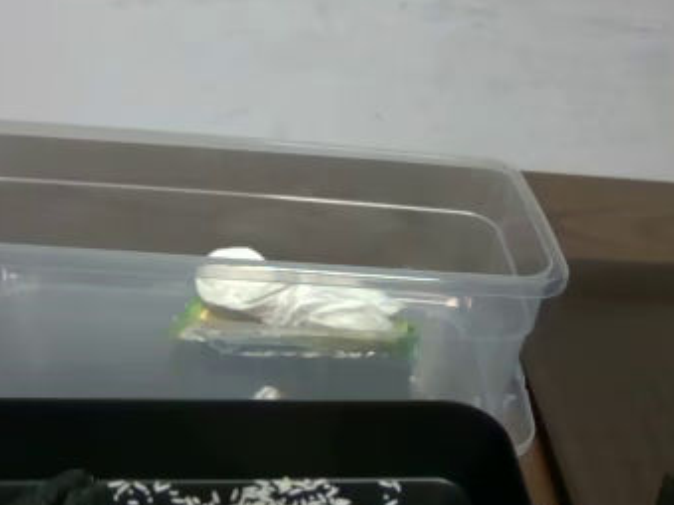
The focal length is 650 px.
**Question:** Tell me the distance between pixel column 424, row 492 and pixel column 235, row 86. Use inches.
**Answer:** about 16.0in

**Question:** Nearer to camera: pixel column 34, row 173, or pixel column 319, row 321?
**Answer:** pixel column 319, row 321

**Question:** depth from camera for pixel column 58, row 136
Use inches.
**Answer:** about 14.5in

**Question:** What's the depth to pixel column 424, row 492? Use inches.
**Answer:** about 11.1in

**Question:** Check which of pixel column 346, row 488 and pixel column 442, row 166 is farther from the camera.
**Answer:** pixel column 442, row 166

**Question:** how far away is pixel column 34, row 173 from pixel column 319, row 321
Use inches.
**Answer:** about 8.1in

